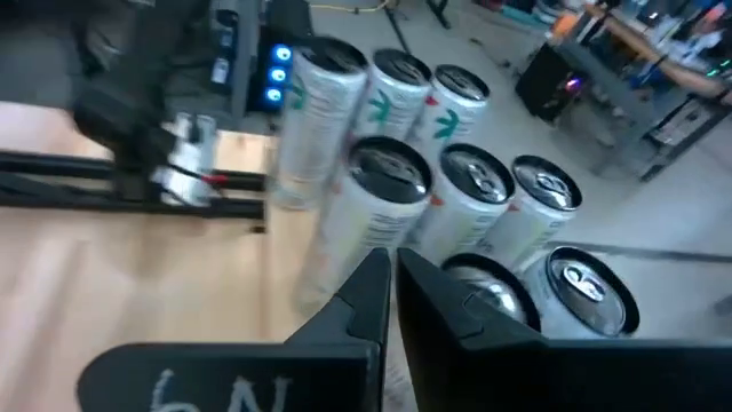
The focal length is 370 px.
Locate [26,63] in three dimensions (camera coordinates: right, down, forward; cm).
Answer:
(-150.4, -62.3, 164.5)

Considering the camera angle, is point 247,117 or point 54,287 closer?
point 54,287

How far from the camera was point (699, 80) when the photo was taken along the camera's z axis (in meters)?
2.321

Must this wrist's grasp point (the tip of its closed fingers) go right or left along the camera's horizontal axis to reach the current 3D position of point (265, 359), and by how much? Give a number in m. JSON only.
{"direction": "left", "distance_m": 0.020}

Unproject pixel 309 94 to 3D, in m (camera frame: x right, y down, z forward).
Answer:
(-0.040, -0.081, 0.276)

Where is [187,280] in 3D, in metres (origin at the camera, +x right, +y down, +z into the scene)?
(-0.209, 0.092, 0.439)

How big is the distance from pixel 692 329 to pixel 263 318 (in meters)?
2.454

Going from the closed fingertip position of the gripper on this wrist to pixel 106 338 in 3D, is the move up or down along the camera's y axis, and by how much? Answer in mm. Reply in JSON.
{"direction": "down", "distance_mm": 118}

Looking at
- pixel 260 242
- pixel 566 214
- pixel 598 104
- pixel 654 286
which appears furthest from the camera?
pixel 598 104

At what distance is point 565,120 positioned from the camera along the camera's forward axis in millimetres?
3278

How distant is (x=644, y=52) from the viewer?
253.3cm

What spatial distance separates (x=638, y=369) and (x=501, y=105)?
3.418 metres

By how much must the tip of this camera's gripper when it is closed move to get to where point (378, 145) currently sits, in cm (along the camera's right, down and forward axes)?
(-0.2, -5.2, 11.1)

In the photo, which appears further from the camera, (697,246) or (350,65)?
(697,246)

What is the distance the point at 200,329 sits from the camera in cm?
40.9

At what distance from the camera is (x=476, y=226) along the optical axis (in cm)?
23.2

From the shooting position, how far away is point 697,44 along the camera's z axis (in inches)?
107.50

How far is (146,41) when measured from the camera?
395 millimetres

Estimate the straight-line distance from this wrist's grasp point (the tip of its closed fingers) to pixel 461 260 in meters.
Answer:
0.083

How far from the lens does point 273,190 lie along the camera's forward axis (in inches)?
14.20

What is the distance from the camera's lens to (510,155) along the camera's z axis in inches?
103.72

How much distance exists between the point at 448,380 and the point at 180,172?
521mm

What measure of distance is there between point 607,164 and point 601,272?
10.604ft

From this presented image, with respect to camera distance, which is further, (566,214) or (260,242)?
(260,242)

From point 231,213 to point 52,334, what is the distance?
0.227 meters

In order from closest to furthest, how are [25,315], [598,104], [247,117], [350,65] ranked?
[350,65] → [25,315] → [247,117] → [598,104]

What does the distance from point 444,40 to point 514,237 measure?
394.3 centimetres
